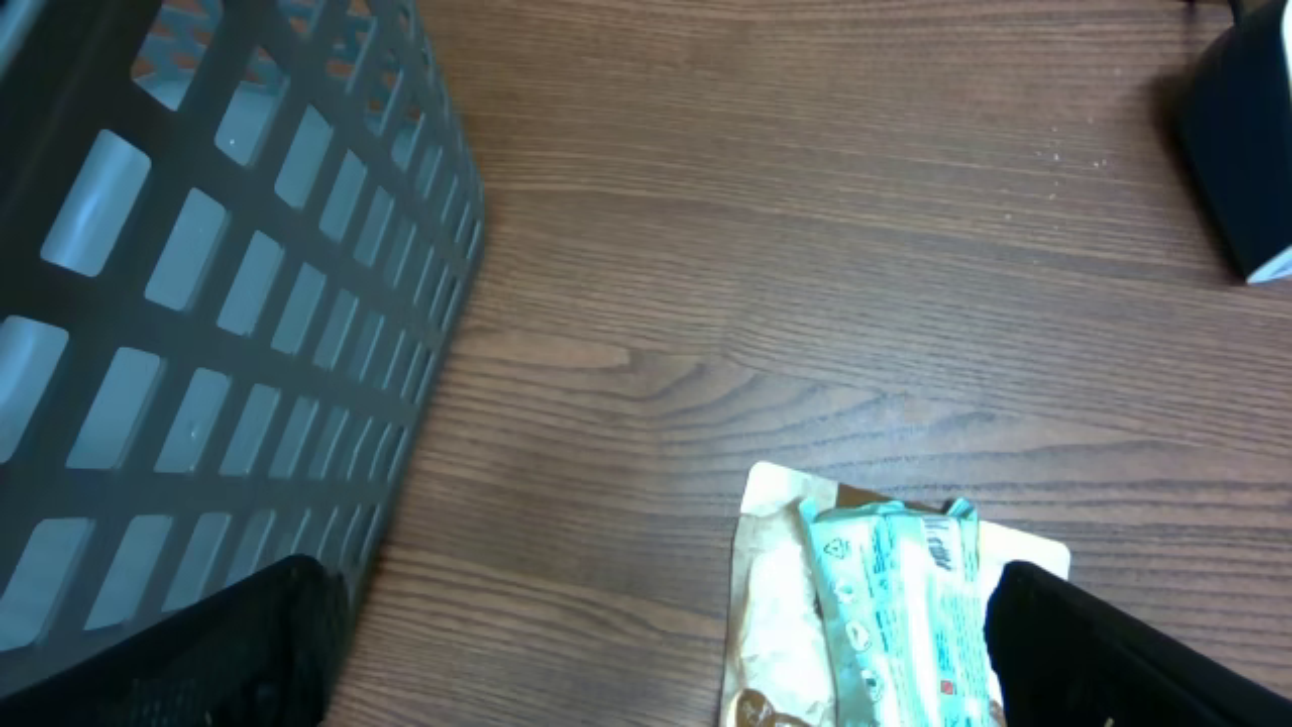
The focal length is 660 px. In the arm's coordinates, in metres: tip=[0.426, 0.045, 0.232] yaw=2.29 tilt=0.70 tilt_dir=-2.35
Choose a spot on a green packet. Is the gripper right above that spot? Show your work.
Green packet: pixel (895, 554)
Going straight down, the gripper lands at: (674, 548)
Gap right in the image ≈ 0.096 m
Gap up in the image ≈ -0.001 m
Image right, in the arm's axes = (cos(yaw), sin(yaw)) = (cos(2.29), sin(2.29)) = (-0.659, 0.752)
Image up, in the arm's axes = (-sin(yaw), cos(yaw)) = (-0.752, -0.659)
Move = gap right · image right + gap up · image up = 0.096 · (-0.659, 0.752) + (-0.001) · (-0.752, -0.659) = (-0.063, 0.073) m
New position = tip + move = (0.426, 0.045) + (-0.063, 0.073) = (0.363, 0.118) m
Distance to move = √((-0.063)² + 0.073²) = 0.096 m
Lined up (within 0.02 m)? 0.096 ≥ 0.02, so no
